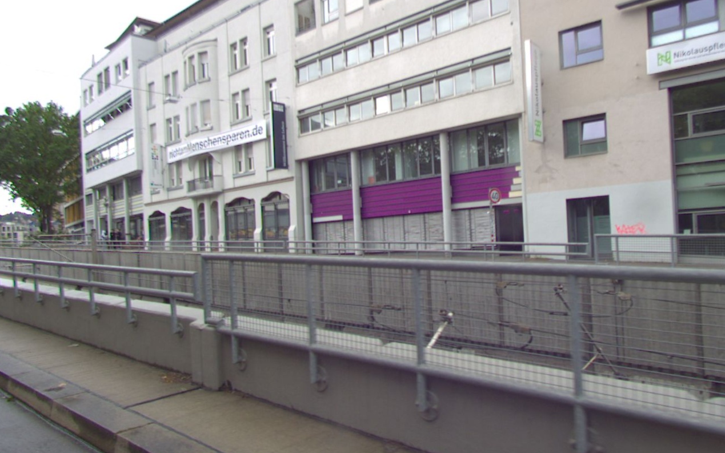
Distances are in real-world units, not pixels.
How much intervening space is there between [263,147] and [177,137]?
12150 millimetres

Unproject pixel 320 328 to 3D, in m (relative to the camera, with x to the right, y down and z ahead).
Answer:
(-1.16, 2.85, 16.42)

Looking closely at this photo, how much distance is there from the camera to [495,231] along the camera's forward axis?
26633 mm

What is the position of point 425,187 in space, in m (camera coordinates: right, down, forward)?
(3.31, -1.97, 29.34)

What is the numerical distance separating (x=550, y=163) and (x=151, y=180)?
34102 mm

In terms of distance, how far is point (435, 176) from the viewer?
29.1 m

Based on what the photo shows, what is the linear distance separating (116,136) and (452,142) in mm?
36808

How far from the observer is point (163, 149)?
156ft

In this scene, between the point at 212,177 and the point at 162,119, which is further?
the point at 162,119

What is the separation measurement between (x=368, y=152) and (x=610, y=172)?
14684 mm

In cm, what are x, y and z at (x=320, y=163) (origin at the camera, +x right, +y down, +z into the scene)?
(-260, -390, 3662)

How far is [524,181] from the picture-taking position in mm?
24699

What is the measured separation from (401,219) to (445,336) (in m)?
17.7

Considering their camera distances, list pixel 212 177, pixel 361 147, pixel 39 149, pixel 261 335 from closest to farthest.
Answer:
pixel 261 335, pixel 361 147, pixel 212 177, pixel 39 149

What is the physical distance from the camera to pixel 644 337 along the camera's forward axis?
32.7 feet

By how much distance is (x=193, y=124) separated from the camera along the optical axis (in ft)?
141

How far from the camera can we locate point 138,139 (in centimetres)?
5030

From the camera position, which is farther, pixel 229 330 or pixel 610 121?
pixel 610 121

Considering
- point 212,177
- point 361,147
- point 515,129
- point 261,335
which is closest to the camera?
point 261,335

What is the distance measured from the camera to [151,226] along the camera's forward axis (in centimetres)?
4990

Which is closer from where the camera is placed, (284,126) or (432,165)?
(432,165)

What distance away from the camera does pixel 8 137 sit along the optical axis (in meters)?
72.1

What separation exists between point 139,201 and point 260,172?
19.9m
